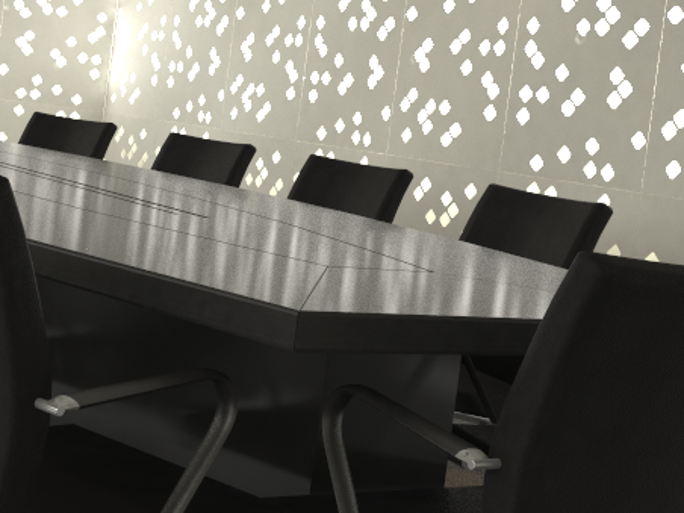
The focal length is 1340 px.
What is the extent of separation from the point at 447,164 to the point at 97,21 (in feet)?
9.11

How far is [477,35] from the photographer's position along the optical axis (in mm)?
4437

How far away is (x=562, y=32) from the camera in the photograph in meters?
4.10

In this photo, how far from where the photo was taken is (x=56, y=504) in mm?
1494

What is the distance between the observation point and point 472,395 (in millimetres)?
2540

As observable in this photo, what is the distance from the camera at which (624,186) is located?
3.90 m

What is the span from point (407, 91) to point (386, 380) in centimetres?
303

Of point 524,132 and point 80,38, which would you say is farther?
point 80,38

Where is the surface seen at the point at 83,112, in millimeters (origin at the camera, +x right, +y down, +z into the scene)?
(-1298, -722, 6664)

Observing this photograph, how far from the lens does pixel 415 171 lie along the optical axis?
463 centimetres

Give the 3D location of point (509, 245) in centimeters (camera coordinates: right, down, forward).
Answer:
(35, -2, 283)

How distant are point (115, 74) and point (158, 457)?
5262 mm

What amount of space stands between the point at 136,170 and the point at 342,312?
7.29 ft

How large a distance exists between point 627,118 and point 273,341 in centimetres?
275

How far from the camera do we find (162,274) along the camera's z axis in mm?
1455

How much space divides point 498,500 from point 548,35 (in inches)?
119

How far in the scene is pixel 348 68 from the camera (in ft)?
16.4

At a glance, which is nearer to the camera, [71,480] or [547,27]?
[71,480]

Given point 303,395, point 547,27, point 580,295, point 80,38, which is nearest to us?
point 580,295

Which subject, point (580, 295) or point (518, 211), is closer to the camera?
point (580, 295)

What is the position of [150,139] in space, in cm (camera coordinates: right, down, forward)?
(-90, -55, 627)

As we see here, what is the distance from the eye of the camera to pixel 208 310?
1402 millimetres

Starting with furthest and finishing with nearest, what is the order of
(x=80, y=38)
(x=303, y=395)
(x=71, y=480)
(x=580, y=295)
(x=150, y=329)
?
1. (x=80, y=38)
2. (x=150, y=329)
3. (x=303, y=395)
4. (x=71, y=480)
5. (x=580, y=295)
